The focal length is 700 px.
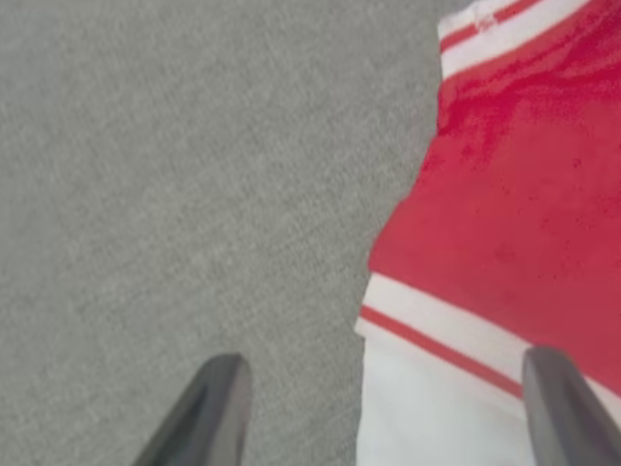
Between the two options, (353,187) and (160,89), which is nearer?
(353,187)

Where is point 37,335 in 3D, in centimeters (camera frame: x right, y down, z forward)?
(-8.6, 3.3, 23.5)

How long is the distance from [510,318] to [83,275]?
0.137 m

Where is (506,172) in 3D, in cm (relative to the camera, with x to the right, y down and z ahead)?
(5.7, -1.8, 20.0)

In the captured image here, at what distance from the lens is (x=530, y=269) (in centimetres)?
18.6

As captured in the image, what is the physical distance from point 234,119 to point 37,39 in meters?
0.095

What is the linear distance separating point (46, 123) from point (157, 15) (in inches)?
2.16

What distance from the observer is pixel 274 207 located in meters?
0.223

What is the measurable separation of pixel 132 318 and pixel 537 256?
0.410ft

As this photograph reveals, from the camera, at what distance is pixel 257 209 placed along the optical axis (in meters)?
0.225

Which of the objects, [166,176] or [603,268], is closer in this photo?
[603,268]

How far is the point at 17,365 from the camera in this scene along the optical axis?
0.233 m

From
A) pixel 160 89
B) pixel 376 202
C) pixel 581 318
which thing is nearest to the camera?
pixel 581 318

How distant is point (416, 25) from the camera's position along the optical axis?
232mm

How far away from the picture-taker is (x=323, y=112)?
0.230m

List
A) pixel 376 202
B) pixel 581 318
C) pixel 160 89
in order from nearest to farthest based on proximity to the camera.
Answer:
pixel 581 318 → pixel 376 202 → pixel 160 89

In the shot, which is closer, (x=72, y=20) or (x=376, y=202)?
(x=376, y=202)

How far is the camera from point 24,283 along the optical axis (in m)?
0.244

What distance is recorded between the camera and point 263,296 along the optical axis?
0.702 feet

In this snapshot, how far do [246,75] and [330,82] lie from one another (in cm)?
3.0

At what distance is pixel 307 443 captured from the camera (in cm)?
19.4

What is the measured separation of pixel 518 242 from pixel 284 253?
0.232 ft

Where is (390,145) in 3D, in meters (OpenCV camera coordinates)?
(0.025, -0.027, 0.218)
